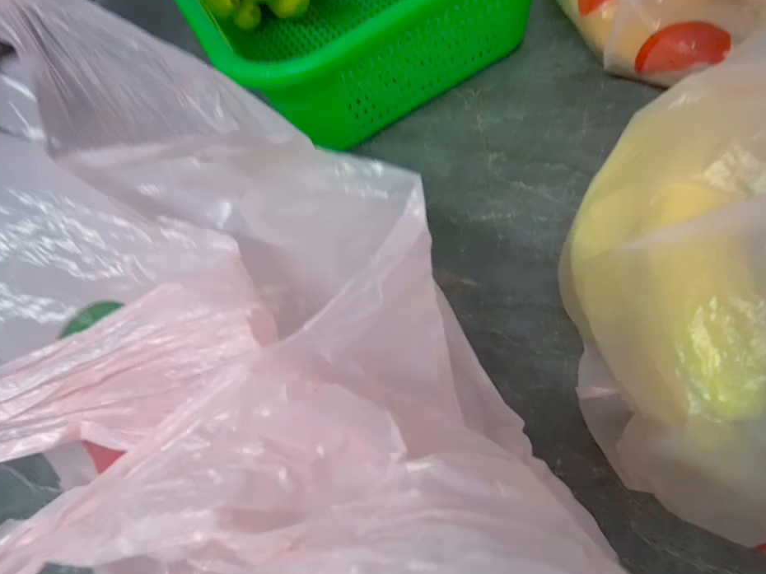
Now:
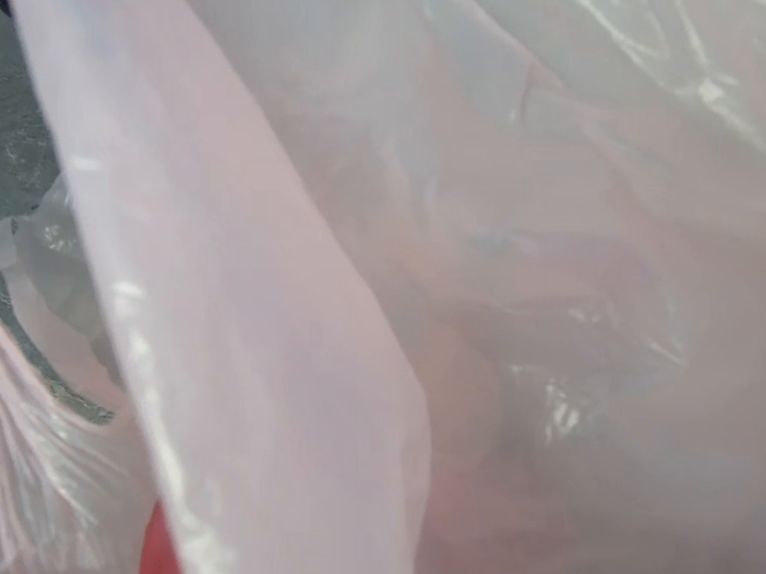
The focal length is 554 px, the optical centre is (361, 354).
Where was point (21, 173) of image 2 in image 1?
hidden
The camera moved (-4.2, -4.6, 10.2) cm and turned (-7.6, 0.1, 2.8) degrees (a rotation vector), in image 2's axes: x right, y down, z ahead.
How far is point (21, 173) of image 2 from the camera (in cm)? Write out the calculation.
Match in image 1: hidden, so can't triangulate
Depth ≈ 36.5 cm
